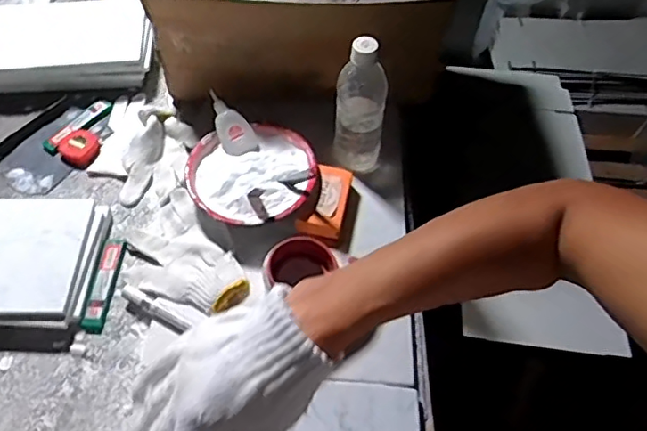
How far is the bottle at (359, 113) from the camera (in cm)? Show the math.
Edges: (364, 35), (357, 173)
Real size ≈ 17.7 cm
Size in the image = √((364 − 357)² + (173 − 35)²) = 138 px
Focal length ≈ 560 px
Distance = focal length × real size / size in the image = 560 × 17.7 / 138 = 71.8 cm
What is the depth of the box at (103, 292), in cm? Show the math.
Edges: (117, 239), (89, 334)
Real size ≈ 12.1 cm
Size in the image = √((117 − 89)² + (334 − 239)²) = 99 px
Distance = focal length × real size / size in the image = 560 × 12.1 / 99 = 68.4 cm
